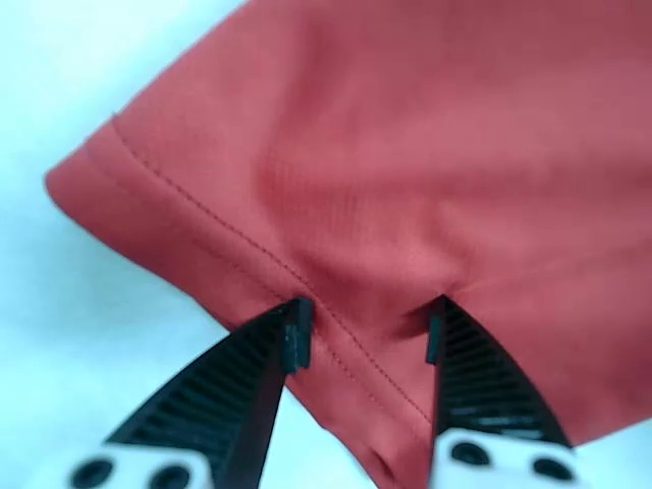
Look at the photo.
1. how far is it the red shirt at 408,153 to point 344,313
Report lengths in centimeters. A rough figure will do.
About 5 cm
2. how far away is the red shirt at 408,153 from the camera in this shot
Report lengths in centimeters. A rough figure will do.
About 12 cm
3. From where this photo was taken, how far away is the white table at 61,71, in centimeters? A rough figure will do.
About 11 cm
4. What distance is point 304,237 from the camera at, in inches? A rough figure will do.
About 5 in
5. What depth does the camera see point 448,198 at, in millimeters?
About 129 mm
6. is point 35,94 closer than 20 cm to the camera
Yes
